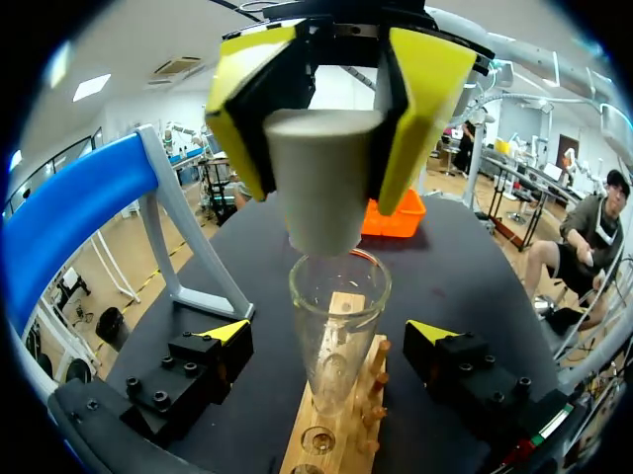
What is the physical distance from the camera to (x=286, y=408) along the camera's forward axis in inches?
6.70

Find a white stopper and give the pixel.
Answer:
[321,178]

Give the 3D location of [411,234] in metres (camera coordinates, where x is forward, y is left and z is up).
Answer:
(0.410, -0.176, 0.026)

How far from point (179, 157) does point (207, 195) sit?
3.149 feet

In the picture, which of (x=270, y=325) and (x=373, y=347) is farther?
(x=270, y=325)

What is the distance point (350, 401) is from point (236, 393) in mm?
127

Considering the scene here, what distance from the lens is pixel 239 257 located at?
0.384 meters

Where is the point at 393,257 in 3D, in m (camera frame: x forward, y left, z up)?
(0.370, -0.121, -0.019)

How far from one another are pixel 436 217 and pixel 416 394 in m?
0.437

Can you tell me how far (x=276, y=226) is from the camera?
0.474 m

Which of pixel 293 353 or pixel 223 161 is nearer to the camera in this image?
pixel 293 353

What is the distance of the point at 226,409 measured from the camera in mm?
160

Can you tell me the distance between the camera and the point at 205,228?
2088 mm

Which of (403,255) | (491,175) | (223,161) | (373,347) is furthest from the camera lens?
(491,175)

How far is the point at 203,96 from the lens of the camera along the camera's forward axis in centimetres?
382.9

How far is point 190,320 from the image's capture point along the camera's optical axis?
0.851 ft

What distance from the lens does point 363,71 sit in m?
3.509

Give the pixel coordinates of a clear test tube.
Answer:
[336, 316]

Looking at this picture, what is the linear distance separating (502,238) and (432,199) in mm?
1973
